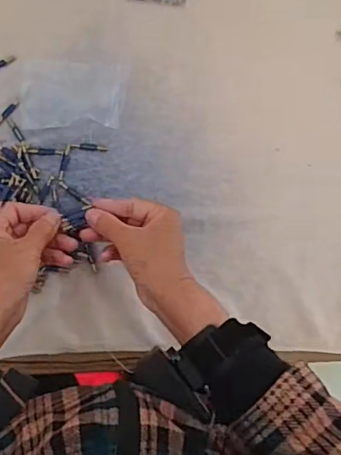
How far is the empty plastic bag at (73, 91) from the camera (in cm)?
54.1
